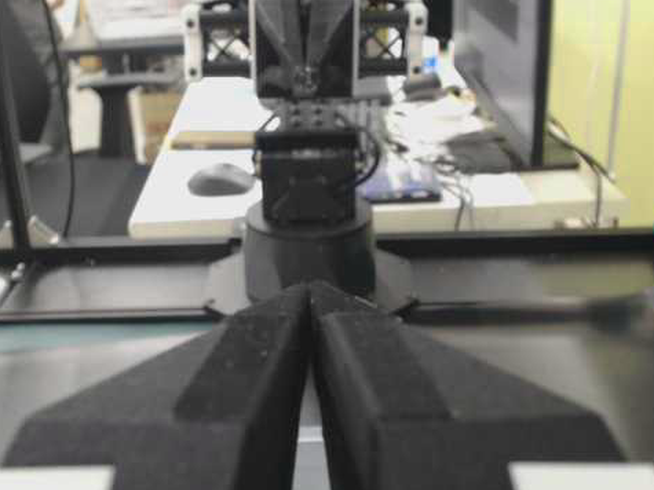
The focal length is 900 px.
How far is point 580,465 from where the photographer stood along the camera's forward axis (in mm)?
79

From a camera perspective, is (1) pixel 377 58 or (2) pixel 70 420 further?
(1) pixel 377 58

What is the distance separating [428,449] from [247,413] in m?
0.02

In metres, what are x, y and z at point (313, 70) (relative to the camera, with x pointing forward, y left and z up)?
(0.555, 0.009, 0.107)

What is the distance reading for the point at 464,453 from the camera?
0.260 ft

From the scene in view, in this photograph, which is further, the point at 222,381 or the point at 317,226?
the point at 317,226

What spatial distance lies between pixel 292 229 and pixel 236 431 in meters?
0.63

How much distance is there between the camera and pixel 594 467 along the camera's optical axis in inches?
3.09

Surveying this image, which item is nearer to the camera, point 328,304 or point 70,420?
point 70,420

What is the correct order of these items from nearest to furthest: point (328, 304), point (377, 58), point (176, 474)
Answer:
1. point (176, 474)
2. point (328, 304)
3. point (377, 58)

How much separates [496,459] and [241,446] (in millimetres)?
23

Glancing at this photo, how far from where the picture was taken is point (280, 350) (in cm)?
11.0

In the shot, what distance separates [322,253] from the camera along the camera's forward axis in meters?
0.70

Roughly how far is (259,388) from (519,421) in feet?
0.09

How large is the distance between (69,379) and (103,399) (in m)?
0.63

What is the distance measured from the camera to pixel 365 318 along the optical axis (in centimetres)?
12.8

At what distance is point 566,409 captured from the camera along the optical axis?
0.09 metres

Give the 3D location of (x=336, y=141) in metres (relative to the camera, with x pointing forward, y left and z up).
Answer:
(0.684, -0.007, 0.079)

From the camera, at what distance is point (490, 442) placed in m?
0.08

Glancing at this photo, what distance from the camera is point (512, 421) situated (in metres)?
0.08

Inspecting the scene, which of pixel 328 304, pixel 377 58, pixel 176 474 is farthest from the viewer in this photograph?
pixel 377 58

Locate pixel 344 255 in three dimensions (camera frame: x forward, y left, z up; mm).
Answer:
(713, -14, -8)
